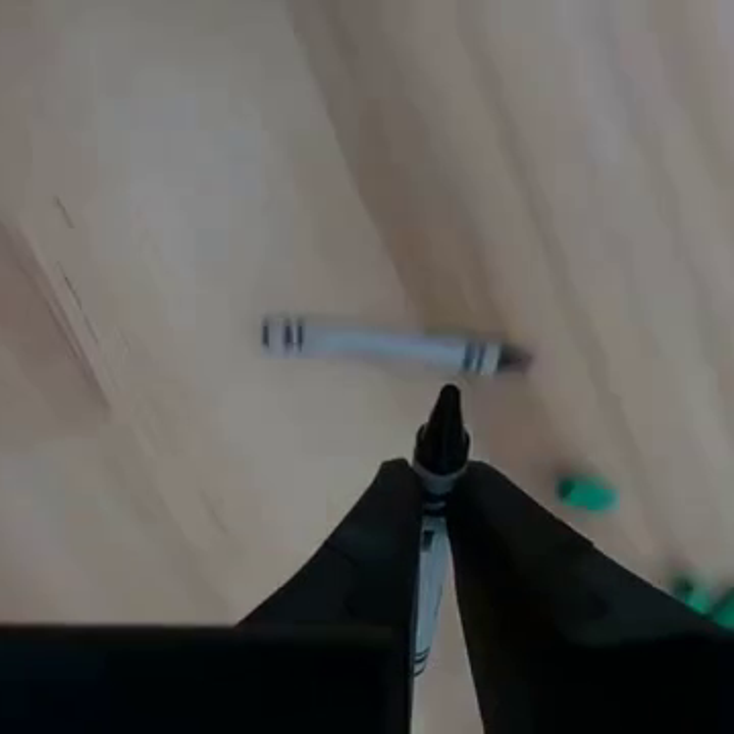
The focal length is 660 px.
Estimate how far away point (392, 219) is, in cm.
21.5
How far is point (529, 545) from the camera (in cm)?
7.3
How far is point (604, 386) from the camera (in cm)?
23.0
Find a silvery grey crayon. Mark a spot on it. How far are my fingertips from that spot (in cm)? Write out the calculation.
Where the fingertips would meet: at (430, 483), depth ≈ 10.9 cm
Silvery grey crayon: at (298, 337), depth ≈ 22.5 cm
Forward = object depth - fingertip depth = 22.5 - 10.9 = 11.6 cm
Right of the fingertips ≈ -3.3 cm
Down from the fingertips ≈ -3.0 cm
Distance = √(forward² + right² + down²) = √(11.6² + (-3.3)² + (-3.0)²) = 12.4 cm
